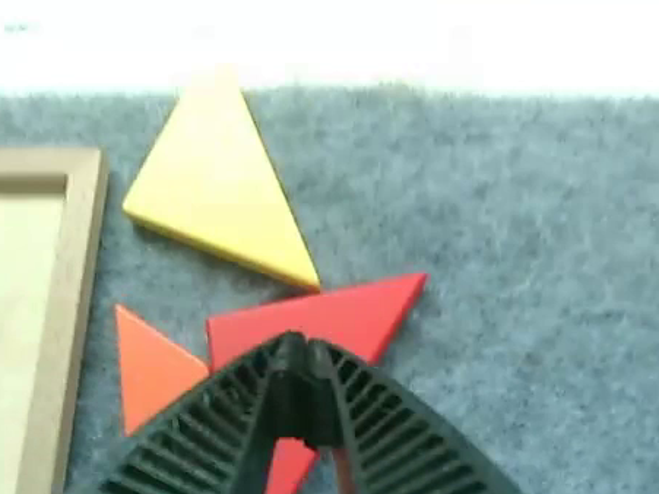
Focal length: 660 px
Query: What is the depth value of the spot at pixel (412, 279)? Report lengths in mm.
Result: 193 millimetres.
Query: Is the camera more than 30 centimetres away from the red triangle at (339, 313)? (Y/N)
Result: N.
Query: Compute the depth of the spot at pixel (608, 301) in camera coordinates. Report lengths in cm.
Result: 20.0 centimetres.
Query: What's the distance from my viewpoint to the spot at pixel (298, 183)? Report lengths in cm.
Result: 21.4 centimetres.
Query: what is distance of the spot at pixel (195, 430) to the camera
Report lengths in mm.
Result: 96 millimetres.
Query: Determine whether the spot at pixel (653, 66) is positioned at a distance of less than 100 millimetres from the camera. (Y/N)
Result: N.
